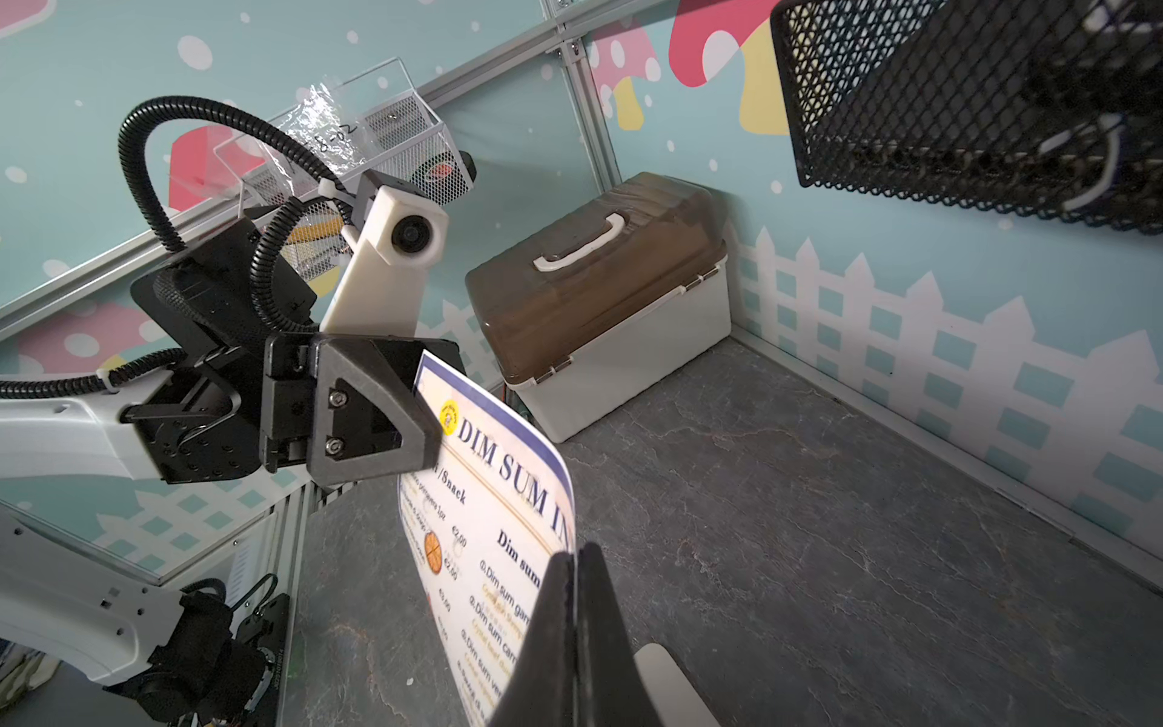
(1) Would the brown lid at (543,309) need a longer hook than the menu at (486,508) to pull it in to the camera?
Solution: Yes
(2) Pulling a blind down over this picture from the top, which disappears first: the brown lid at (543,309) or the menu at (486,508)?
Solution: The brown lid
